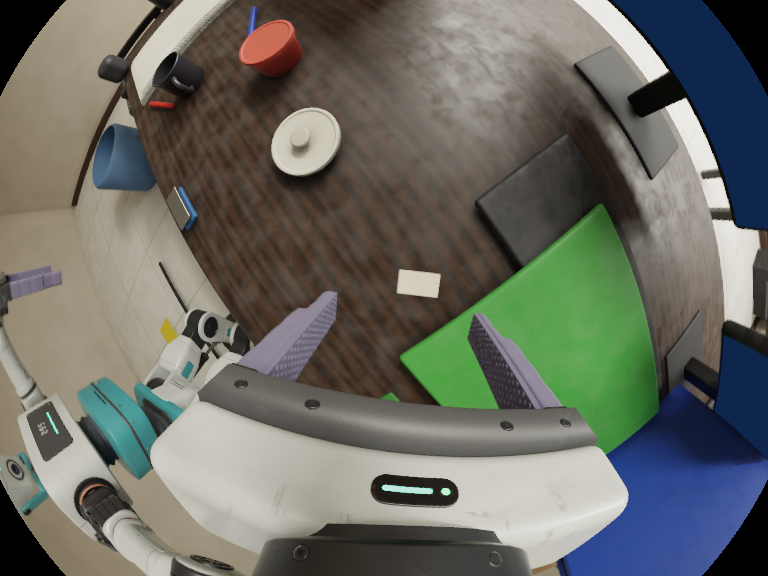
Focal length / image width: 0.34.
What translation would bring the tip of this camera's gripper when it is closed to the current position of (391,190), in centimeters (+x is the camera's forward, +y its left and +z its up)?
(14.5, 0.6, 16.2)

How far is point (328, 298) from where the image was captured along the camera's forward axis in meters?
0.189

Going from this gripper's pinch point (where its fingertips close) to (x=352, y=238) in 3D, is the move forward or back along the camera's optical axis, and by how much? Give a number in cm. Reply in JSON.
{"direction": "forward", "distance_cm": 16.7}

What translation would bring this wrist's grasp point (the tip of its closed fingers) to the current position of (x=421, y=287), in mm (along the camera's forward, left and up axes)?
(165, -38, 24)

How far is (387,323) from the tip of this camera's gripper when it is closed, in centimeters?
18.9

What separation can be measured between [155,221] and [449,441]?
207.0 centimetres

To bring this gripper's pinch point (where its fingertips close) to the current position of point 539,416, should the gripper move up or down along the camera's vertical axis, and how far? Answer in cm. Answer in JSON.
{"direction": "down", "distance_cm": 2.0}

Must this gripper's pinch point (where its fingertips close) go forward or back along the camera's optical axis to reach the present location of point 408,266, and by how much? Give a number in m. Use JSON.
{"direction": "forward", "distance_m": 0.165}

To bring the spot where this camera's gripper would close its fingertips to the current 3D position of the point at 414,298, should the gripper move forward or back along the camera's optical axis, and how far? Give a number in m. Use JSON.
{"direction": "forward", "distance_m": 0.173}

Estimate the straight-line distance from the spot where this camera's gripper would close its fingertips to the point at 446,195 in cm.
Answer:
21.8

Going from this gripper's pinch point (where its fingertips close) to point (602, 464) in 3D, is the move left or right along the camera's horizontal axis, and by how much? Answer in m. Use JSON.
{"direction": "right", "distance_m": 0.047}

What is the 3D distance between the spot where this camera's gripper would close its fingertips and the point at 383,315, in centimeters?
18.6

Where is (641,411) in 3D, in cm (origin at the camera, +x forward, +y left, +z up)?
(32.3, -57.7, -27.7)

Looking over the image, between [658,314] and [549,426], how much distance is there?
1.892 ft

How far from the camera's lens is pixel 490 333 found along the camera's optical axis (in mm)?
162

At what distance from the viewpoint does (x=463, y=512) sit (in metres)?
0.037

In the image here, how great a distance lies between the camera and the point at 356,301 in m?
0.392

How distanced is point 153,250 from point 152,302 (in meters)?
0.403

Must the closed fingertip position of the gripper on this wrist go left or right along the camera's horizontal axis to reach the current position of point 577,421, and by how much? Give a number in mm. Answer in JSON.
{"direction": "right", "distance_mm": 51}

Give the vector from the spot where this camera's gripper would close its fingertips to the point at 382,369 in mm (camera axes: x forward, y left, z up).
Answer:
(204, 19, -110)
